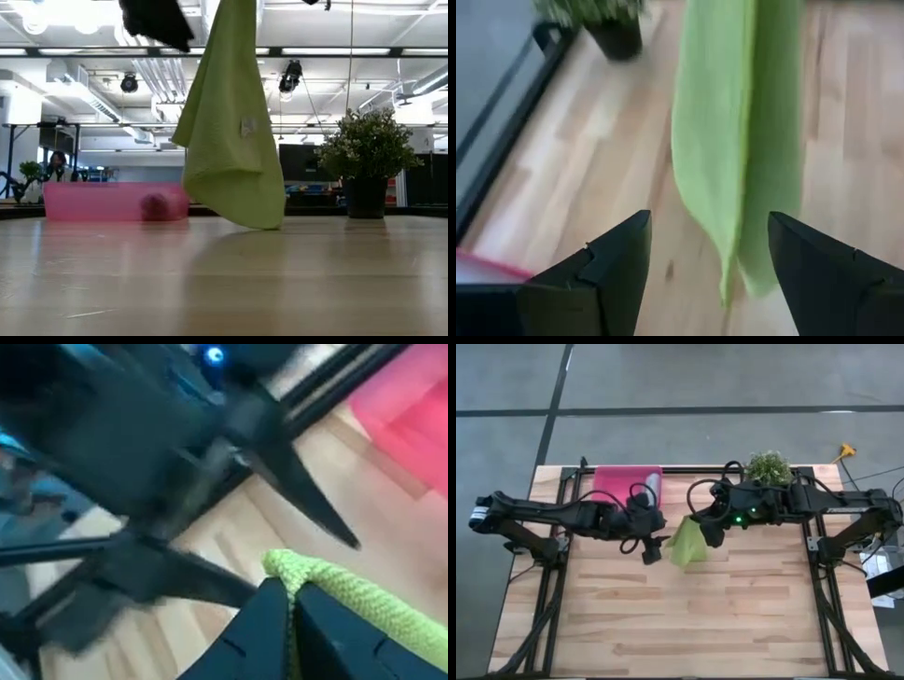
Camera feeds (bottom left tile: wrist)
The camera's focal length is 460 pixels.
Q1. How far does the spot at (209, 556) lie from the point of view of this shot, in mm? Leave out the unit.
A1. 604

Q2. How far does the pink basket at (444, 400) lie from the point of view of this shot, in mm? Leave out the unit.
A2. 555

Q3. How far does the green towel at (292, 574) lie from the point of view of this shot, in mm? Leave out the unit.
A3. 103

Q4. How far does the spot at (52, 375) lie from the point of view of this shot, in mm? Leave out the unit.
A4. 175

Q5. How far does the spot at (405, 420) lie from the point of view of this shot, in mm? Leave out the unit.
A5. 568

